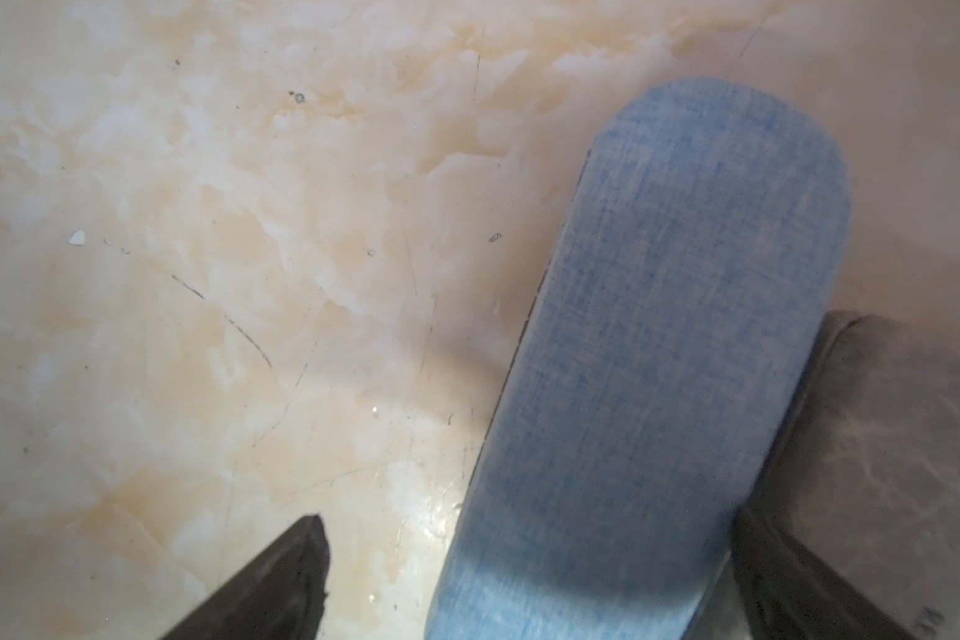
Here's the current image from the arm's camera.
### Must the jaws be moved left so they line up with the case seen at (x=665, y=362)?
no

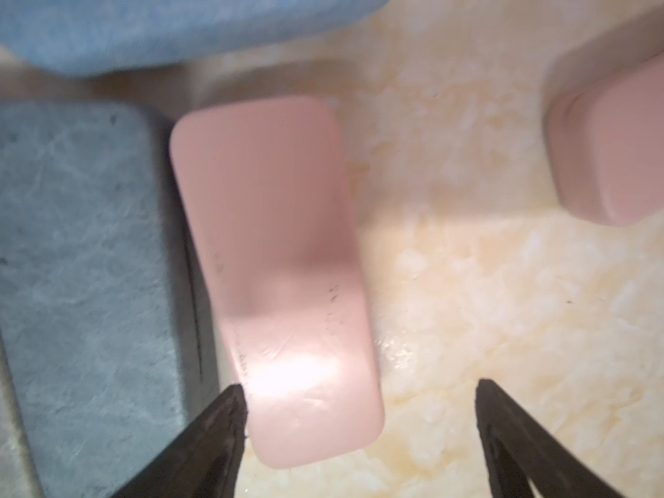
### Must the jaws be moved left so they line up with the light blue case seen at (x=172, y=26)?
yes

